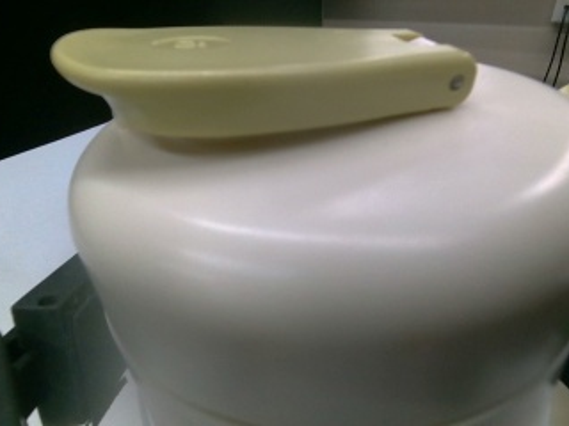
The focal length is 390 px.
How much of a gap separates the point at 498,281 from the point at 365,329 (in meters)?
0.016

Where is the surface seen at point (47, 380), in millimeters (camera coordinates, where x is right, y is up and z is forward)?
(-38, -27, 61)

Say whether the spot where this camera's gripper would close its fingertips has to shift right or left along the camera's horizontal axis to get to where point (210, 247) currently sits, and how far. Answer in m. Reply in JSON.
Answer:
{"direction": "left", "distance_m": 0.020}

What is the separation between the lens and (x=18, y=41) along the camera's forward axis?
58.4cm

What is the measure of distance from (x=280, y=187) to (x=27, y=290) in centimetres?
20.5

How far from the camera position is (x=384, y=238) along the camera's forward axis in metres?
0.043

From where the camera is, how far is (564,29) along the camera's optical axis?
1014mm

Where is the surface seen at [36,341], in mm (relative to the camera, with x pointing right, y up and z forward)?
(-38, -20, 60)

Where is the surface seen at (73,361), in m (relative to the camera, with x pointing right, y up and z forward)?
(-0.033, -0.024, 0.061)

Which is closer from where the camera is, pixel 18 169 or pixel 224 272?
pixel 224 272

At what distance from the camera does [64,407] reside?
6.3 centimetres

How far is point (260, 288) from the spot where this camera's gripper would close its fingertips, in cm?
7.1

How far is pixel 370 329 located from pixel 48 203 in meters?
0.293

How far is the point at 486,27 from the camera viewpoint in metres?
1.120

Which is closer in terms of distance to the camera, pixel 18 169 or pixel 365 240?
pixel 365 240

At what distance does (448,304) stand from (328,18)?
1.474m

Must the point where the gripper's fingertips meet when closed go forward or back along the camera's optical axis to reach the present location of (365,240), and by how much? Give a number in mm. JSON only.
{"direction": "back", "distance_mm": 69}

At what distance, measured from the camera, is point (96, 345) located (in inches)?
2.64

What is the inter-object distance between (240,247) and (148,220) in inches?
0.52

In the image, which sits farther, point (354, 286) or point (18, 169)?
point (18, 169)

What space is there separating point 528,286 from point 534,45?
4.356ft

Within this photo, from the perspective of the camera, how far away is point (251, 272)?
4.3cm

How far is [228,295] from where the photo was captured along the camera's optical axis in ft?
0.142

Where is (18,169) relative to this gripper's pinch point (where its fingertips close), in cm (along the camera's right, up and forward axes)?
(-23.8, 4.6, 21.9)

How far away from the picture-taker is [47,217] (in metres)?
0.260
